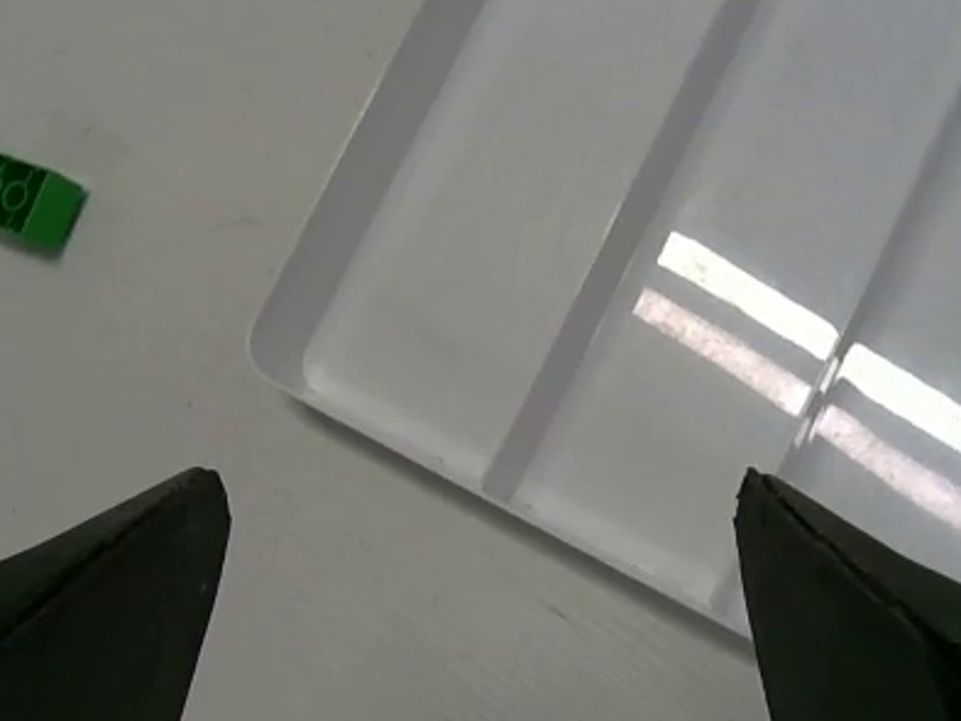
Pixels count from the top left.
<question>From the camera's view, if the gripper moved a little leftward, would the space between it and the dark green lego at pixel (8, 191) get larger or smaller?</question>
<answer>smaller</answer>
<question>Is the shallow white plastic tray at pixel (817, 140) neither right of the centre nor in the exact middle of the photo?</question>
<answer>no</answer>
